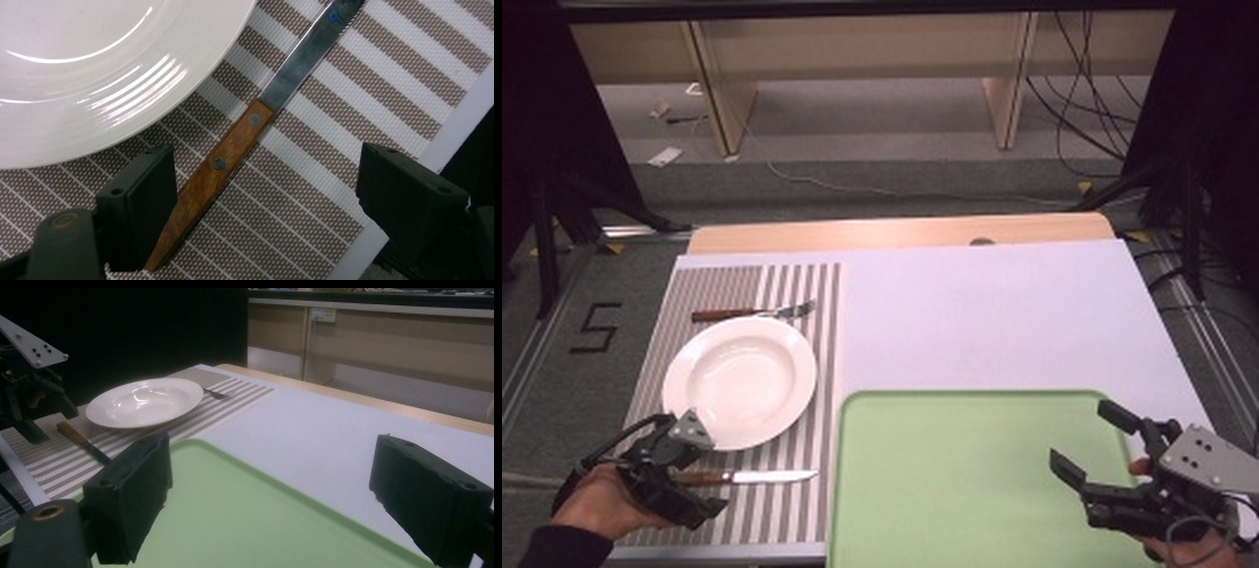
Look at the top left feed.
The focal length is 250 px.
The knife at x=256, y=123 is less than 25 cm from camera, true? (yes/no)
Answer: Yes.
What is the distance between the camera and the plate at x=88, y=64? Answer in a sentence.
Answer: The distance between the lens and the plate at x=88, y=64 is 12.2 cm.
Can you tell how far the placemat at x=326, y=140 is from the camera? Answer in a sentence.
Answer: In this image, the depth of the placemat at x=326, y=140 is roughly 13.5 cm.
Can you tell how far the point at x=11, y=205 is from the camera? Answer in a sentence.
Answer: In this image, the depth of the point at x=11, y=205 is roughly 13.3 cm.
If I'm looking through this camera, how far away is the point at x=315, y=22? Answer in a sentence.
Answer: In camera coordinates, the point at x=315, y=22 has a depth of 13.6 cm.
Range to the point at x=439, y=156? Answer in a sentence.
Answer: From the viewpoint of this photo, the point at x=439, y=156 is 13.3 cm away.
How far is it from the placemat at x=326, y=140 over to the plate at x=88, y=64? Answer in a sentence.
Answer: Measured in 3D, the distance from the placemat at x=326, y=140 to the plate at x=88, y=64 is 12.6 cm.
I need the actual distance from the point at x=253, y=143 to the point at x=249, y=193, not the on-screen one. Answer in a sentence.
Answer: The real-world distance between the point at x=253, y=143 and the point at x=249, y=193 is approximately 2.6 cm.
